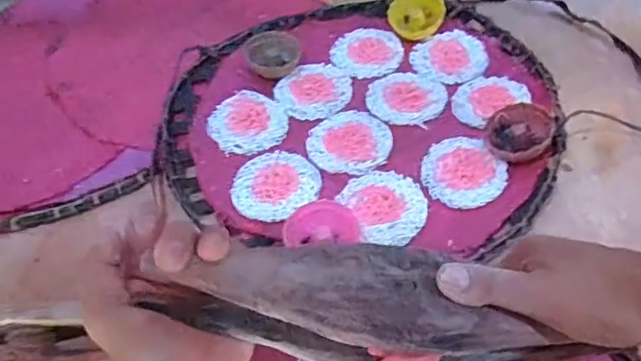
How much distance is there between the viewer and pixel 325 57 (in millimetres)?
620

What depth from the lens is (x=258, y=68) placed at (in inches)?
23.46

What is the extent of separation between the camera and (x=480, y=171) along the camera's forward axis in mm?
497

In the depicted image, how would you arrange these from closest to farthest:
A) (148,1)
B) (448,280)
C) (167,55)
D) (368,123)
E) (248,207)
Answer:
(448,280)
(248,207)
(368,123)
(167,55)
(148,1)

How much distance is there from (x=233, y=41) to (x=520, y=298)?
45.5 centimetres

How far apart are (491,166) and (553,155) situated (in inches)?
2.17

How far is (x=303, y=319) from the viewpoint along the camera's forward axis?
0.923 feet

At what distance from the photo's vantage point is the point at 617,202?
482mm

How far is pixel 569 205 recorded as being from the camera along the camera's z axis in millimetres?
486

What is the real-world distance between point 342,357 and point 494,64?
393 mm

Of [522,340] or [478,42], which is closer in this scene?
[522,340]

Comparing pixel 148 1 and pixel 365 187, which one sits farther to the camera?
pixel 148 1

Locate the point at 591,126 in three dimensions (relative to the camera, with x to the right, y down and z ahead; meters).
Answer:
(0.264, -0.052, 0.547)

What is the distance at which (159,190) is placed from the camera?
51.9 cm

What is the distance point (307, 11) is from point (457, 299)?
495 millimetres

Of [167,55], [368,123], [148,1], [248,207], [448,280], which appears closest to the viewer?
[448,280]

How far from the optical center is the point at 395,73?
595 millimetres

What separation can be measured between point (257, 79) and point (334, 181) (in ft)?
0.52

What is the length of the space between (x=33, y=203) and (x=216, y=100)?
200 millimetres

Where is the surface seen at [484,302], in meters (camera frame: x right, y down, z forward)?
(0.083, 0.062, 0.284)

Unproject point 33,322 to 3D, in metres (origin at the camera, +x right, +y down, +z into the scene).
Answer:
(-0.191, 0.095, 0.374)

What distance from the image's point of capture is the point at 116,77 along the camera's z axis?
608 millimetres
